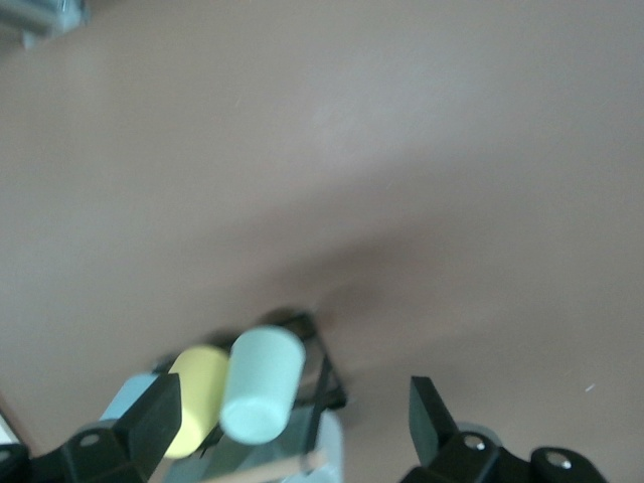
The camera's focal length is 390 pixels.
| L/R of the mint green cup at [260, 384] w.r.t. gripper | left |
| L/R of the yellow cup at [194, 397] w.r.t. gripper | left |
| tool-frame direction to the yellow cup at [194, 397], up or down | down |
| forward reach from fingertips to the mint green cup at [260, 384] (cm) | 16.6 |
